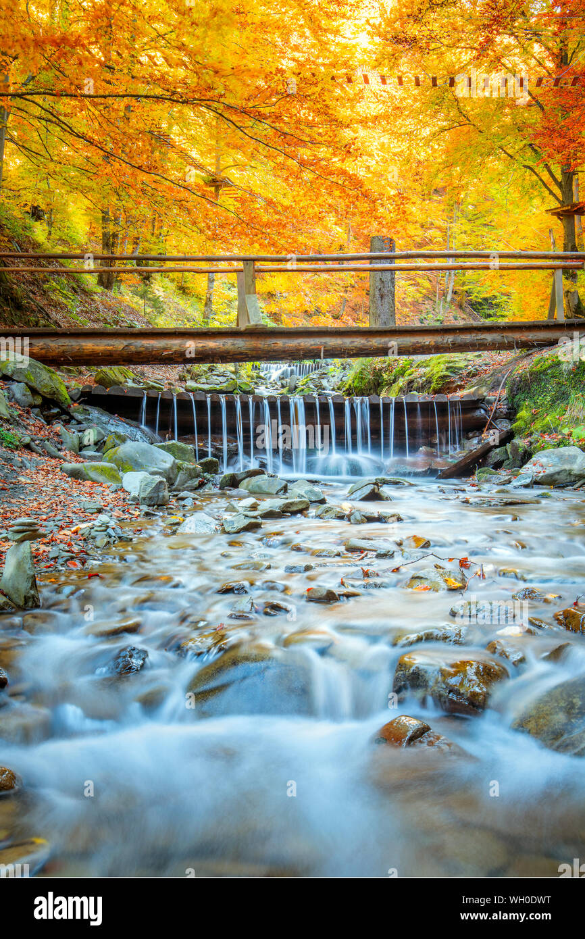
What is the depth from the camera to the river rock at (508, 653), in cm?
276.6
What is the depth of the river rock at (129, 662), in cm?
296.1
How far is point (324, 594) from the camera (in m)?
3.662
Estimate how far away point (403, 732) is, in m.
2.345
